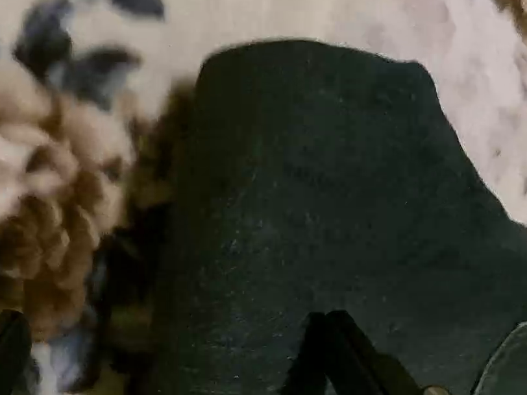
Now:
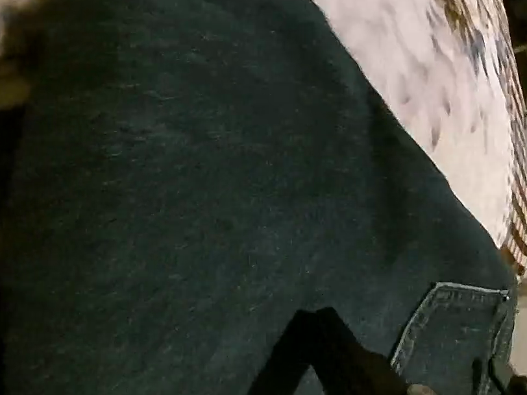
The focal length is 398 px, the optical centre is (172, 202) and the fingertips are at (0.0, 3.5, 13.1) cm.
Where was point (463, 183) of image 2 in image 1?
out of view
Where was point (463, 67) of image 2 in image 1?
out of view
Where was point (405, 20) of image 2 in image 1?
[493, 71]
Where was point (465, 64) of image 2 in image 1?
out of view
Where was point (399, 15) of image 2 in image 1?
[487, 67]
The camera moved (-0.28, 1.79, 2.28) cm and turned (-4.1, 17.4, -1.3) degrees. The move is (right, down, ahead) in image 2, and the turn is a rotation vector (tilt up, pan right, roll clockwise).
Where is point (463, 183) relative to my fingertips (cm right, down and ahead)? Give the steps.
Match in image 1: out of view, so can't triangulate
Depth ≈ 20.8 cm
Right of the camera ≈ 19.0 cm
Down from the camera ≈ -1.2 cm
Offset = (right, down, depth) - fingertips = (19.0, -1.2, 20.8) - (0.0, 3.5, 13.1) = (19.0, -4.7, 7.7) cm
Would the fingertips close on that exact spot? no
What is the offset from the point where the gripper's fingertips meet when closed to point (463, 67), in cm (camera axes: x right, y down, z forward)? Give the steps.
Match in image 1: out of view, so can't triangulate
Depth ≈ 21.1 cm
Right of the camera ≈ 20.4 cm
Down from the camera ≈ -9.5 cm
Offset = (right, down, depth) - fingertips = (20.4, -9.5, 21.1) - (0.0, 3.5, 13.1) = (20.4, -13.0, 8.0) cm
Would the fingertips close on that exact spot? no
